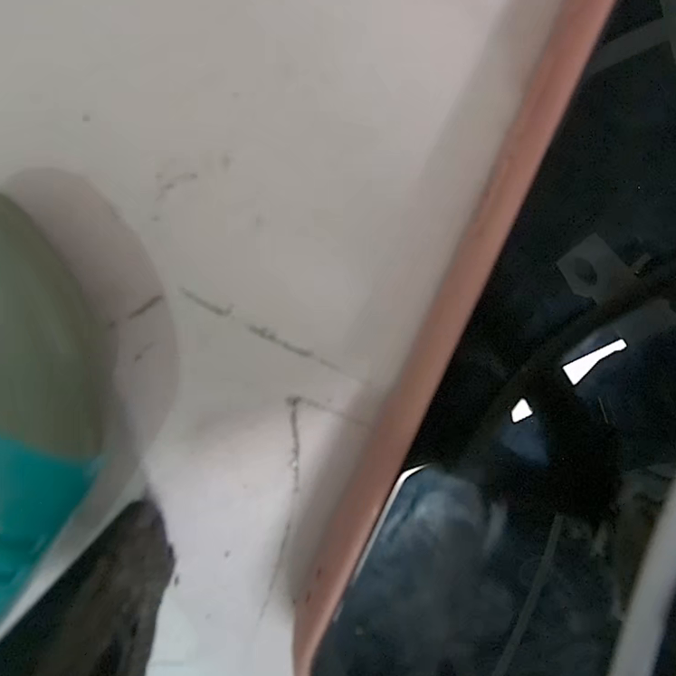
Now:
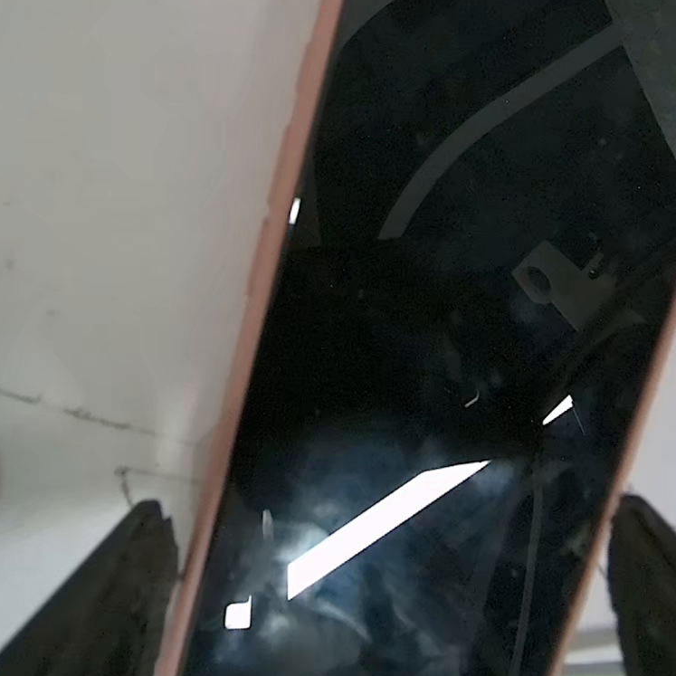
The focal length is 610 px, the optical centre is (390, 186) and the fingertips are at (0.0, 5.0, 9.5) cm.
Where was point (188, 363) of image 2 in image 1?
[377, 299]
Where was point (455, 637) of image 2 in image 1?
[602, 621]
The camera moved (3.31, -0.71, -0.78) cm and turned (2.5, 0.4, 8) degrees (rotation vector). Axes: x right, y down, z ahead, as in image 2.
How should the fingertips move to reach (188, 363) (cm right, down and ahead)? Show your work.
Match in image 1: (377, 299)
Lens distortion: small
With the camera's turn undone = (377, 299) rotated by (-2.5, -0.4, -8) degrees = (390, 328)
Disparity in x = 390 − 188 = 202 px
Pixels from centre = 390 − 390 = 0 px
Depth = (focal length × move right − pixels from centre × move ahead) ÷ disparity = (610 × 3.31 − 0 × (-0.78)) ÷ 202 = (2019.1 − 0) ÷ 202 = 2019.1 ÷ 202 = 10.0 cm
Right of the camera ≈ -3.3 cm
Down from the camera ≈ 2.7 cm
Offset = (right, down, depth) − fingertips = (-3.3, 2.7, 10.0) − (0.0, 5.0, 9.5) = (-3.3, -2.3, 0.5) cm
If I closed now, would that point be between the fingertips? no
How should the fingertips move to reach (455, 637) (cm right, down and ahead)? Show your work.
Match in image 1: (602, 621)
Lens distortion: small
With the camera's turn undone = (602, 621) rotated by (-2.5, -0.4, -8) degrees = (666, 626)
Disparity in x = 666 − 455 = 211 px
Pixels from centre = 666 − 390 = 276 px
Depth = (focal length × move right − pixels from centre × move ahead) ÷ disparity = (610 × 3.31 − 276 × (-0.78)) ÷ 211 = (2019.1 − (-215.28)) ÷ 211 = 2234.38 ÷ 211 = 10.6 cm
Right of the camera ≈ 1.1 cm
Down from the camera ≈ 7.4 cm
Offset = (right, down, depth) − fingertips = (1.1, 7.4, 10.6) − (0.0, 5.0, 9.5) = (1.1, 2.4, 1.1) cm
If I closed now, would that point be between the fingertips? no
